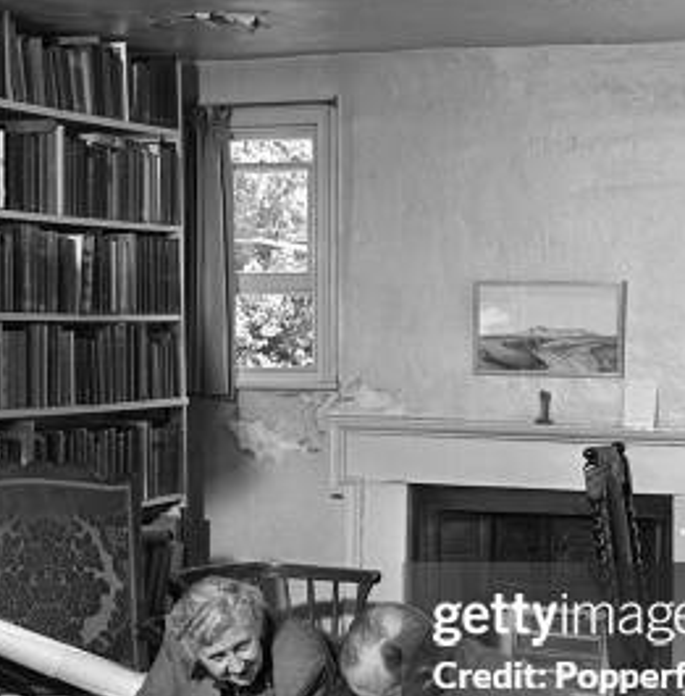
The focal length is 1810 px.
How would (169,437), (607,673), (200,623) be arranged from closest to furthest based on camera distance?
(200,623), (607,673), (169,437)

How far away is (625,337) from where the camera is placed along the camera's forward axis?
6.74 metres

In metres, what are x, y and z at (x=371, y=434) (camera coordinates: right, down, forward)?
(0.11, 0.34, 7.03)

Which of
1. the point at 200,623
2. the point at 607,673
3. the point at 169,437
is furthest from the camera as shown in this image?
the point at 169,437

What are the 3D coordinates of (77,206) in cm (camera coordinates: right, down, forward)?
(-92, -49, 630)

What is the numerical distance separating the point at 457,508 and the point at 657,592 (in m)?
0.85

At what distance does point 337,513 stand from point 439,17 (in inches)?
81.4

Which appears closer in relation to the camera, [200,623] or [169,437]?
[200,623]

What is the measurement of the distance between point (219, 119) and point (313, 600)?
199 cm

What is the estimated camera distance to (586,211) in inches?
267

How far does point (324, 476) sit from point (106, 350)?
1164 millimetres

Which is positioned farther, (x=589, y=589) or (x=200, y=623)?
(x=589, y=589)

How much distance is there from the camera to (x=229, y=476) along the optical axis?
7305mm

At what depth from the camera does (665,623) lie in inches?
262

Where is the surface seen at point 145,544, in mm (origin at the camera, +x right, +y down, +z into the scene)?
(-705, 705, 6456)

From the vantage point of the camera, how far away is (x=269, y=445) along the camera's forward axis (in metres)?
7.24

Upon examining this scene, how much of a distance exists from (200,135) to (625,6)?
1967 millimetres

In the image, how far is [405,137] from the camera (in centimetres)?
700

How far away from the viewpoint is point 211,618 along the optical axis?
4.28m

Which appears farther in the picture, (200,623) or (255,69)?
(255,69)

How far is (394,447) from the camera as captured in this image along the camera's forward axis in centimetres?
699

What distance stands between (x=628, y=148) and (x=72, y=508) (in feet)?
8.61

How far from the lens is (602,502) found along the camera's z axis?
184 inches
